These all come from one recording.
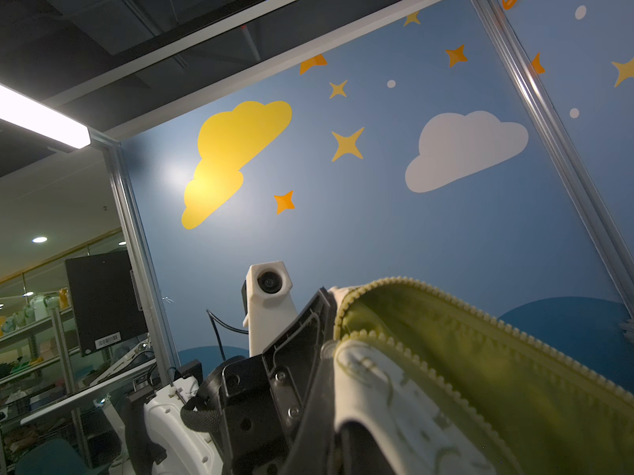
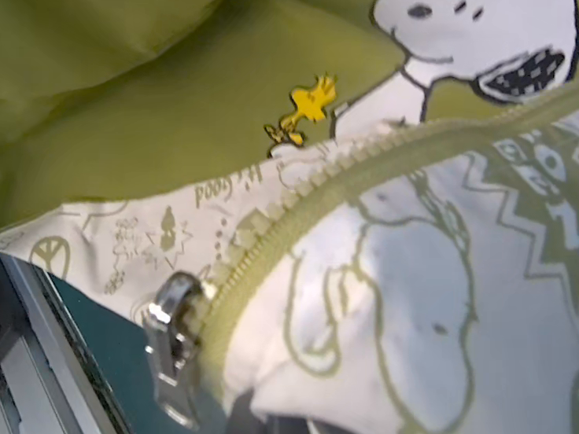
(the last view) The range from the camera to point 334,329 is 0.097 m.
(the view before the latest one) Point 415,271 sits 0.627 m from the camera.
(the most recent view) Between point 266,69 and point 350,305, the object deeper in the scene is point 266,69.
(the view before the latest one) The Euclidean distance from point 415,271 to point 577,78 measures 0.500 m.
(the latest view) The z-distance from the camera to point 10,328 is 0.345 m.
